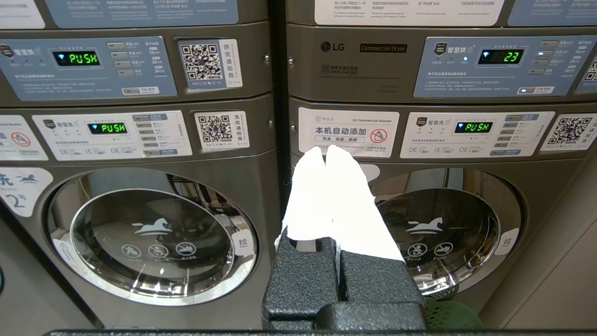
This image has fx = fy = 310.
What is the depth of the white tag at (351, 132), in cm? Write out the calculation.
Physical span ≈ 18.7 cm
Endpoints: (299, 130), (395, 135)
Apparent span = √((395 - 299)² + (135 - 130)²) = 96 px
Distance from the camera = focal length × physical span / apparent span = 310 × 18.7 / 96 = 60.4 cm
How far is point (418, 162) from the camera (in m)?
0.630
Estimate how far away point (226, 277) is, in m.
0.902
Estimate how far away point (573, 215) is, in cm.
77.1
